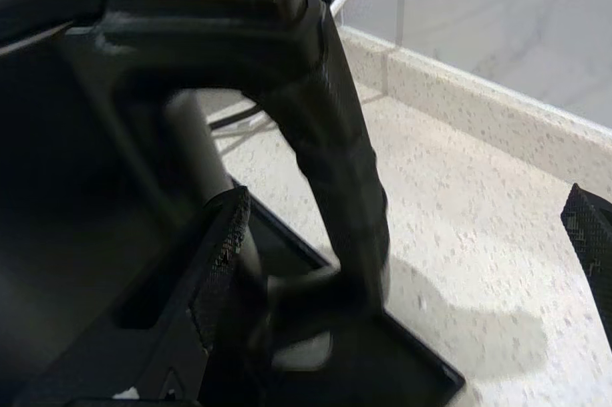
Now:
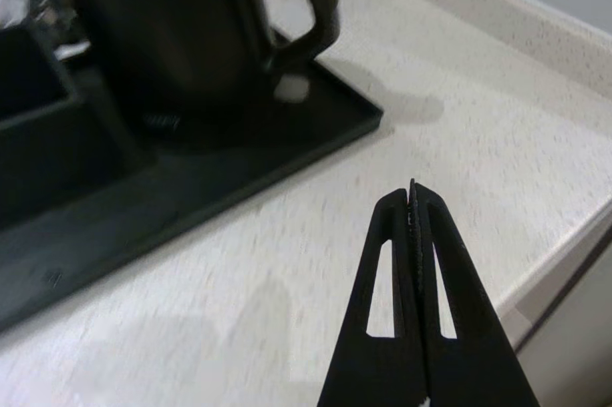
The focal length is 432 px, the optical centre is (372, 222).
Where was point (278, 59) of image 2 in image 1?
[283, 313]
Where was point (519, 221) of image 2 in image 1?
out of view
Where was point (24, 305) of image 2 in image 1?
out of view
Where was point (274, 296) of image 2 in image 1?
out of view
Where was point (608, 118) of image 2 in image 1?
out of view
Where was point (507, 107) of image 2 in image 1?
out of view
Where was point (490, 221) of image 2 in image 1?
out of view
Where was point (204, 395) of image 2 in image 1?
out of view
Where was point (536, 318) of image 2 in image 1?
out of view
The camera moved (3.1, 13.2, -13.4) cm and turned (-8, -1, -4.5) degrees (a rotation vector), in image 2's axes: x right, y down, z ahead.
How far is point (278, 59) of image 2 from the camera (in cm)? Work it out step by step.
Match in image 1: (283, 313)
Lens distortion: small
With the camera's turn undone = (283, 313) rotated by (8, 1, 4.5) degrees = (288, 245)
Shift in y = 245 - 59 = 186 px
Pixels from centre = 245 - 222 = 23 px
Depth = (focal length * move down - pixels from centre * move ahead) / shift = (432 * 13.2 - 23 * (-13.4)) / 186 = (5702.4 - (-308.2)) / 186 = 6010.6 / 186 = 32.3 cm
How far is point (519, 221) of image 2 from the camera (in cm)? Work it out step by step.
Match in image 1: out of view, so can't triangulate
Estimated depth: about 29.6 cm
